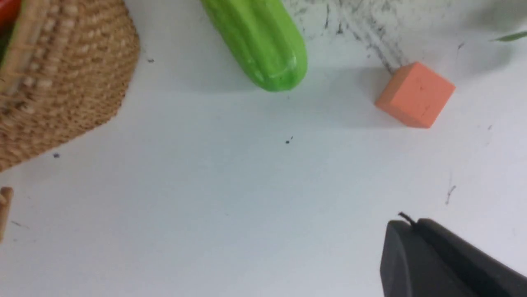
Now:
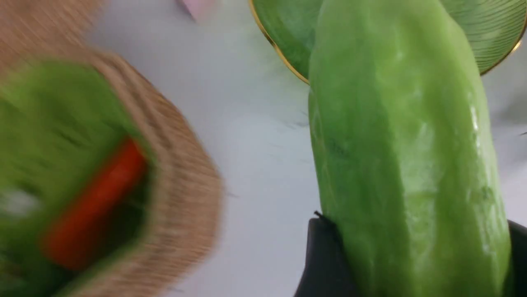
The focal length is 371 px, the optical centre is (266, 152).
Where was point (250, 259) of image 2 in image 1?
[152, 133]
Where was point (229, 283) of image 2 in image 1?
[122, 156]
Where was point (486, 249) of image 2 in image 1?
moved
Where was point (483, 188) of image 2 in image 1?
moved
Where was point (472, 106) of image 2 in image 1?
moved
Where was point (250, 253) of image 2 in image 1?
[154, 126]
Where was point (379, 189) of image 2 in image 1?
moved
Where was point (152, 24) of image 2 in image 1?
out of view
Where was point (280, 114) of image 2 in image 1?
out of view
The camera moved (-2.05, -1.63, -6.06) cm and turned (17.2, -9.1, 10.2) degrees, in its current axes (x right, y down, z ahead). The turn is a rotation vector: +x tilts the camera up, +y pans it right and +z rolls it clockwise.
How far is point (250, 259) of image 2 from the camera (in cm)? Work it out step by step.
In image 1: (152, 133)
Lens distortion: small
Corrected for the turn = (152, 133) rotated by (-17.2, 9.1, -10.2) degrees = (220, 260)
Parallax in x = 220 - 250 = -30 px
Pixels from centre = 220 - 266 = -46 px
Depth = (focal length * move right - pixels from centre * move ahead) / parallax = (371 * (-2.05) - (-46) * (-6.06)) / (-30) = (-760.55 - 278.76) / (-30) = -1039.31 / (-30) = 34.6 cm
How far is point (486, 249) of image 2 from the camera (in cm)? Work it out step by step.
In image 1: it moved, so can't triangulate
Depth ≈ 8.2 cm
